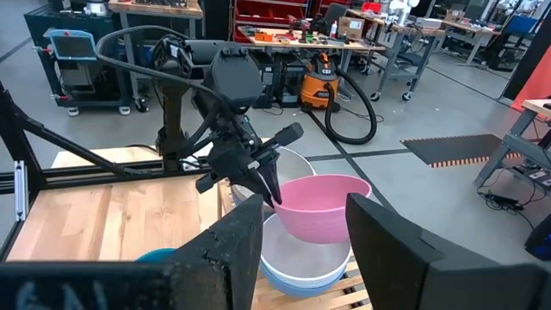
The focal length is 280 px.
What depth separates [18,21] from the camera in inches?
174.89

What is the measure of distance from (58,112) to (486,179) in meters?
4.096

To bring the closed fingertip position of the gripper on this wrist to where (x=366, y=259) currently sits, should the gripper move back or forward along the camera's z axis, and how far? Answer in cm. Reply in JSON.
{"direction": "back", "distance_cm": 2.2}

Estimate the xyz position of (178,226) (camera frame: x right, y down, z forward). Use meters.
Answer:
(-0.262, 0.186, 0.743)

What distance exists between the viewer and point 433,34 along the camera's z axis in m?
3.469

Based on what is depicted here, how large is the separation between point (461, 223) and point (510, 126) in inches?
99.13

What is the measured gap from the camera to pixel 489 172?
2.439 metres

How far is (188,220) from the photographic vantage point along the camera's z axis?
76.3cm

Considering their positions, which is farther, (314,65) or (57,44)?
(314,65)

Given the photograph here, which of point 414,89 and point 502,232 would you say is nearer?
point 502,232

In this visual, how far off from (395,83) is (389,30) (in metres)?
1.165

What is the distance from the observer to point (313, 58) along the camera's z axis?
3.278 meters

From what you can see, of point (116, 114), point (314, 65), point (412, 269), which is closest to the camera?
point (412, 269)

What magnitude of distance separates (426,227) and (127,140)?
8.281 ft

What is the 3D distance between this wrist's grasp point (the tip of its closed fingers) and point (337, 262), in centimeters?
34.7

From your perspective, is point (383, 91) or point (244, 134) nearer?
point (244, 134)

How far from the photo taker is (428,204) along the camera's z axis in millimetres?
2243

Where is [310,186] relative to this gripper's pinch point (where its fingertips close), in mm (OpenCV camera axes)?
(46, 31, 357)

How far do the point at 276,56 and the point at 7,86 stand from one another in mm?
2887

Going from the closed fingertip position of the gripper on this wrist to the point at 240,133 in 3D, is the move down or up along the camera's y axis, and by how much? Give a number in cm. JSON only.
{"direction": "up", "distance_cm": 5.1}

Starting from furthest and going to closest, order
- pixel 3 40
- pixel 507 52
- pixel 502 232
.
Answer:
pixel 507 52 → pixel 3 40 → pixel 502 232

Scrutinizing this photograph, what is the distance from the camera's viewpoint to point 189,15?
2.476m

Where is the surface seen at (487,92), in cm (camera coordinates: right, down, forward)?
(363.0, -110.2, 472.1)

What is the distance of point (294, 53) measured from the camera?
3300 millimetres

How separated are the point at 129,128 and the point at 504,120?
4.703 meters

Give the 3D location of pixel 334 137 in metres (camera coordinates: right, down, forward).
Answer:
(0.600, -0.200, 2.875)

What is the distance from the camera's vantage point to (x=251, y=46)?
10.048 feet
